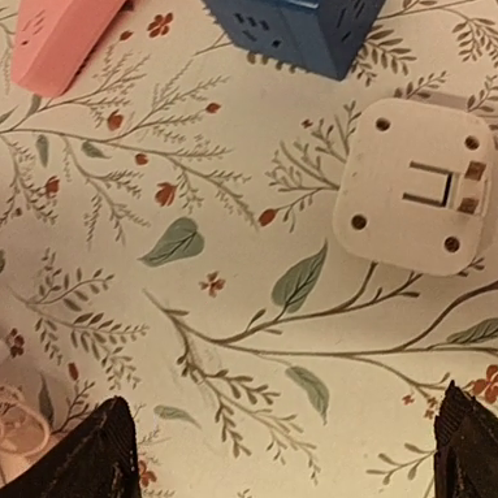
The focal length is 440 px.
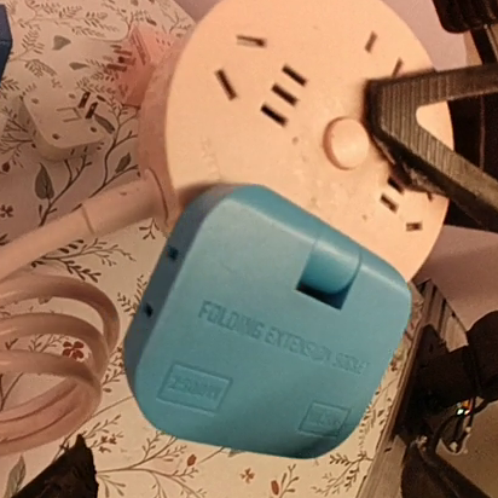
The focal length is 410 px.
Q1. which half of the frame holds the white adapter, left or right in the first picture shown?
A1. Right.

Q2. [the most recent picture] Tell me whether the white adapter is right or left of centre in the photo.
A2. Left.

